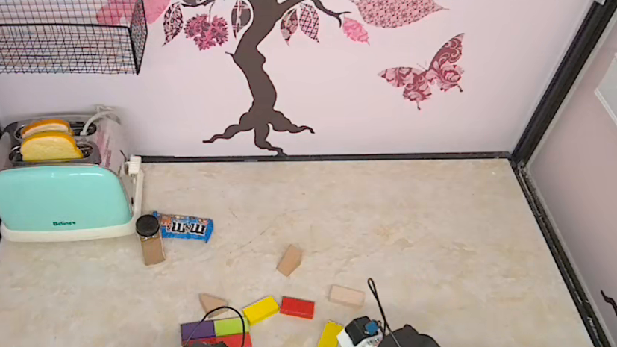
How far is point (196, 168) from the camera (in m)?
1.225
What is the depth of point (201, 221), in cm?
110.1
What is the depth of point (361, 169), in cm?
122.1
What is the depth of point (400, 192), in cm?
117.2
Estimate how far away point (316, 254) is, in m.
1.067
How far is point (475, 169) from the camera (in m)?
1.213
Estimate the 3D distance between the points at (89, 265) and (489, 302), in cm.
75.8
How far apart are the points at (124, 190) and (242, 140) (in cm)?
33.9
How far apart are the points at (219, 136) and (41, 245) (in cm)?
45.0
